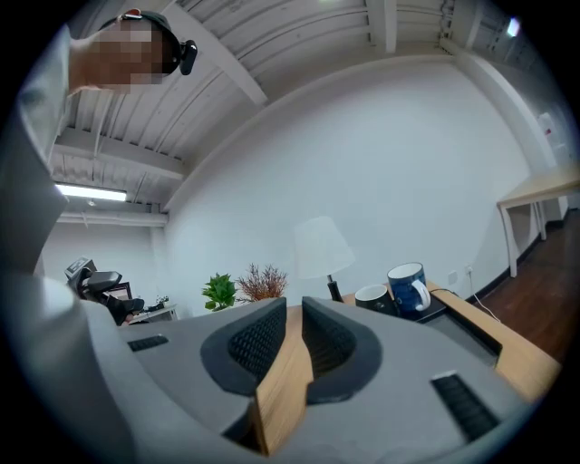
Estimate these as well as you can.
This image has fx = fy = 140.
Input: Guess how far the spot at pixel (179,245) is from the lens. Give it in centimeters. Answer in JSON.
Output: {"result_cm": 213.2}
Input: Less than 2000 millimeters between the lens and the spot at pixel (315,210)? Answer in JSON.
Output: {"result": true}
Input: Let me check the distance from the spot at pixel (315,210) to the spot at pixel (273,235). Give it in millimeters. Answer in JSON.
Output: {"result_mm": 443}
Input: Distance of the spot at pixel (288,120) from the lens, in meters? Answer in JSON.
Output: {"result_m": 1.209}
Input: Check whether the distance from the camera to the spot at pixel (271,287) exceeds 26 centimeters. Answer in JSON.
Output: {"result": true}
